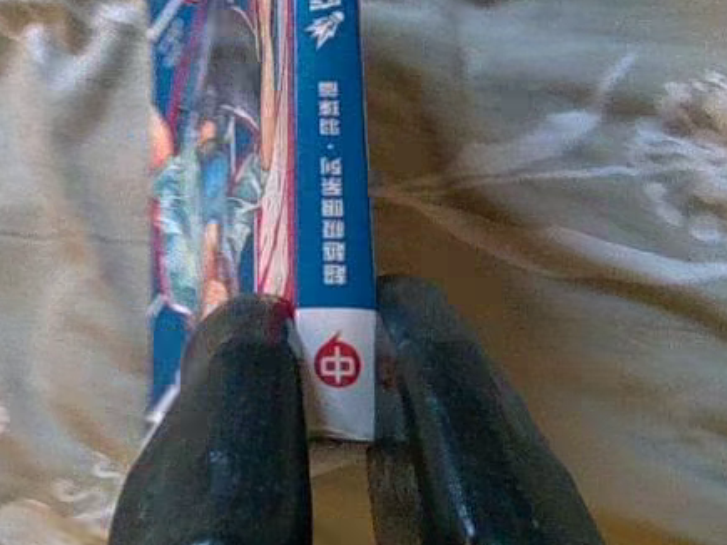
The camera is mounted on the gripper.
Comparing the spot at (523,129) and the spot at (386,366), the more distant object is the spot at (523,129).
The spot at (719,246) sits 19.3 cm from the camera.
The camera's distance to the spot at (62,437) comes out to 21.2 cm.
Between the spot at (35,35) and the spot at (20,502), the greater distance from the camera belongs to the spot at (35,35).
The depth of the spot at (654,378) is 18.6 cm.
